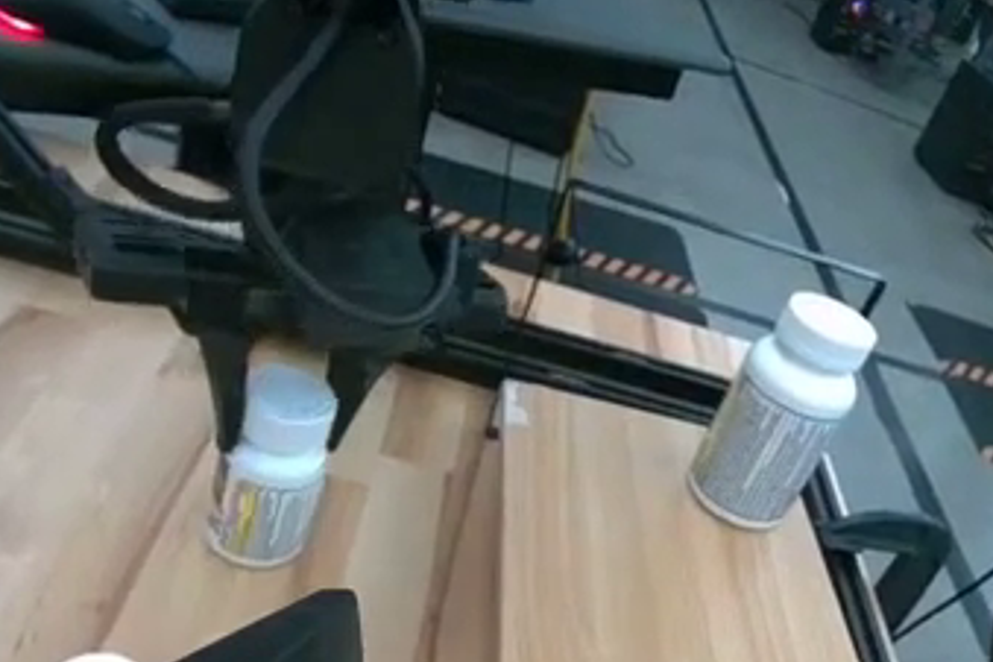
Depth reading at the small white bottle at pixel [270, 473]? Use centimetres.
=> Approx. 44.9 cm
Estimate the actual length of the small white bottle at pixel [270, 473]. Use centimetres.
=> Approx. 10.3 cm
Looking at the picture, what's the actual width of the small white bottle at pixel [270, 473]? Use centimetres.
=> Approx. 4.6 cm
